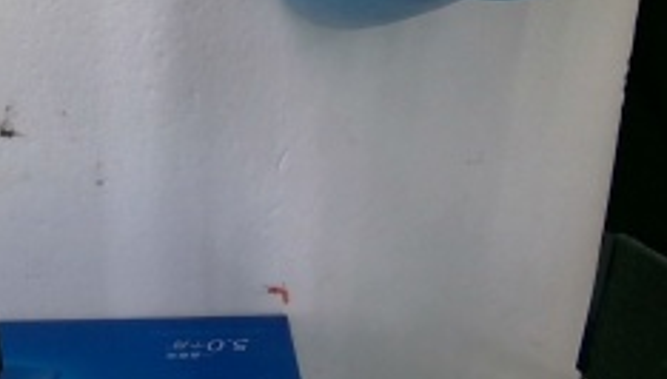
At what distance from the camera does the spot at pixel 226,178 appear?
26 centimetres
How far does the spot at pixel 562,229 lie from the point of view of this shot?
29 centimetres
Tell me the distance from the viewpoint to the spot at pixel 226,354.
24 centimetres
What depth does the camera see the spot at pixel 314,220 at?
27 centimetres
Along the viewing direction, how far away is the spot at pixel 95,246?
26 centimetres
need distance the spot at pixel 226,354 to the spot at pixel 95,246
8 centimetres
